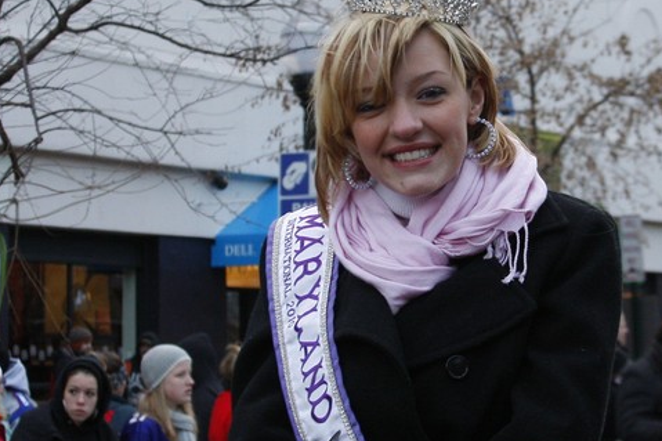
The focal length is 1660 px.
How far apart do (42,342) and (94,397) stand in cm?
866

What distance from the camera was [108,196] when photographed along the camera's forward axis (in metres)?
16.7

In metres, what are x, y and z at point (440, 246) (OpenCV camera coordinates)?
(0.17, 0.04, 2.66)

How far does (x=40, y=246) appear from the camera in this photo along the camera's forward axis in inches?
645

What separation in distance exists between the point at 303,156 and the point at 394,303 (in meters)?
8.79

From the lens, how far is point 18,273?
16336mm

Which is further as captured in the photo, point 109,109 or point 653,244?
point 653,244

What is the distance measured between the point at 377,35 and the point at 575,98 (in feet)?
56.9

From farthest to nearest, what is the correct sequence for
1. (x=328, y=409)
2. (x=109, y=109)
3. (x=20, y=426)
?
(x=109, y=109) → (x=20, y=426) → (x=328, y=409)

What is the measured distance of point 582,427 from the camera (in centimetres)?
255

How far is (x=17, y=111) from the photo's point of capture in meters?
14.2

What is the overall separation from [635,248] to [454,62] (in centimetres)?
1344

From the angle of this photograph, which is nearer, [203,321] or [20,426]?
[20,426]

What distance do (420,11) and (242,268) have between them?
50.1 feet

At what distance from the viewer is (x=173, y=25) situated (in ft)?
53.1

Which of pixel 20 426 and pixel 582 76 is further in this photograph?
pixel 582 76

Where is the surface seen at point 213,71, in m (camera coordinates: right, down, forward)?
(-1.23, -1.56, 17.49)

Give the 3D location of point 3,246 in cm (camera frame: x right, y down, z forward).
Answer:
(-206, 16, 1063)

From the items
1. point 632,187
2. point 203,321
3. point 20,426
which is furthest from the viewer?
point 632,187

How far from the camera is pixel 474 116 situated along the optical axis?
2.79 m

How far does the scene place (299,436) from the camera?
2.60m

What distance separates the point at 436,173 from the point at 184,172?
14.5 meters

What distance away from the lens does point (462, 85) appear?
2714 millimetres
